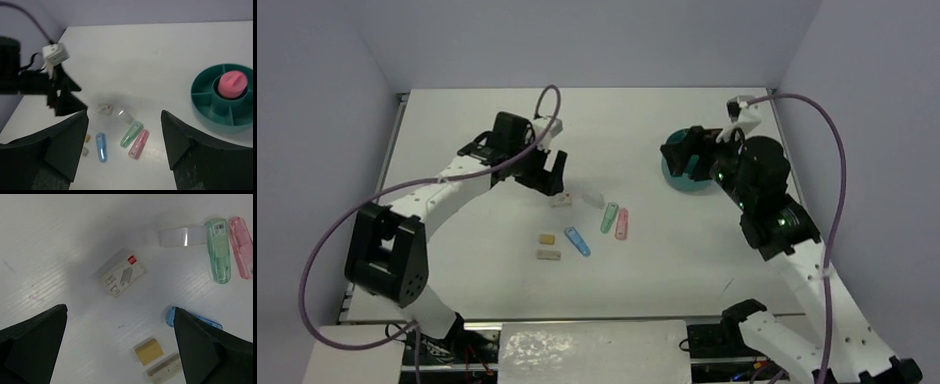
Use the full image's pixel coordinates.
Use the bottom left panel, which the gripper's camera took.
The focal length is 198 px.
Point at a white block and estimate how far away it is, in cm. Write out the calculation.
Location: (120, 273)
Edge pixels: (107, 289), (139, 261)
Apparent size = √((139 - 107)² + (289 - 261)²) = 43 px
True size ≈ 5.0 cm
Depth = focal length × true size / apparent size = 198 × 5.0 / 43 = 23.0 cm
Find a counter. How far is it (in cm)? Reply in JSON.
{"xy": [42, 227], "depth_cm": 22.0}
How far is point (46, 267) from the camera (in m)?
0.228
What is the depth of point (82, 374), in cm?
26.0
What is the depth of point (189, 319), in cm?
11.3
